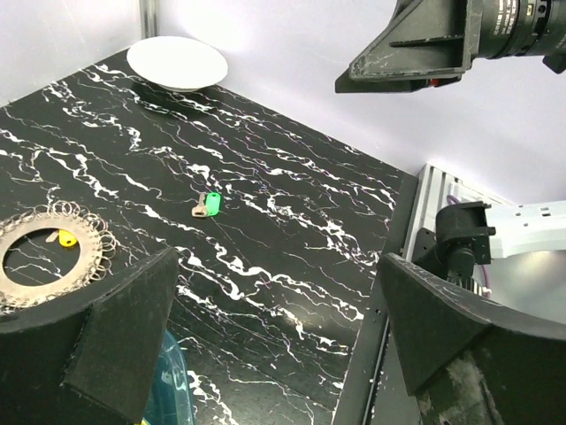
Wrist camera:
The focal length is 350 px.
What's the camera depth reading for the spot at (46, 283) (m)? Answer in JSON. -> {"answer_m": 0.427}
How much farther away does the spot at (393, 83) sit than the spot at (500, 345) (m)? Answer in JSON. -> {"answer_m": 0.281}
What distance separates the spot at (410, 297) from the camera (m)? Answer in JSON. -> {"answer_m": 0.111}
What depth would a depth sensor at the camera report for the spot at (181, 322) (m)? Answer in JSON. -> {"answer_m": 0.437}
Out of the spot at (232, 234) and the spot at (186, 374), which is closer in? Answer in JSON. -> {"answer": "spot at (186, 374)"}
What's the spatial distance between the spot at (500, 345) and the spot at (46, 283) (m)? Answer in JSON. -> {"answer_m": 0.499}
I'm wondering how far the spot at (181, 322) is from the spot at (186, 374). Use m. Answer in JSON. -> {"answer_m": 0.117}
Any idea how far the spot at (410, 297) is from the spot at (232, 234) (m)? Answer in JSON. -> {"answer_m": 0.447}
